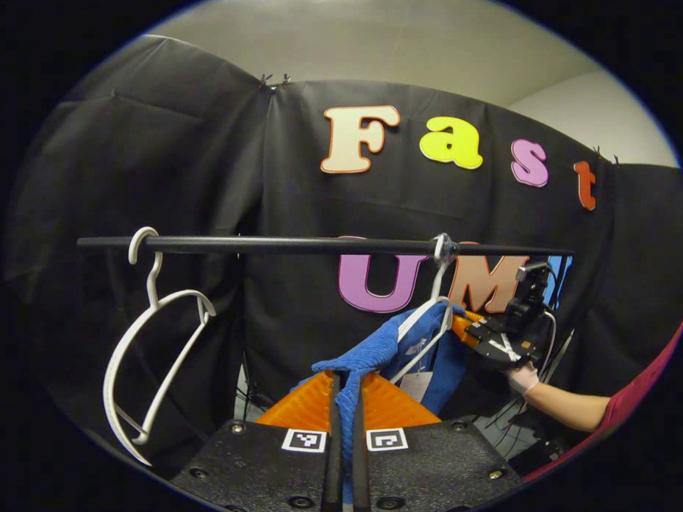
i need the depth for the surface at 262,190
77.4 centimetres
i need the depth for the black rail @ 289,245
21.2 centimetres
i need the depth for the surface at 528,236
65.9 centimetres
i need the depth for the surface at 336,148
71.6 centimetres
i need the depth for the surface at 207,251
19.3 centimetres
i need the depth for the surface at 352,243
22.7 centimetres
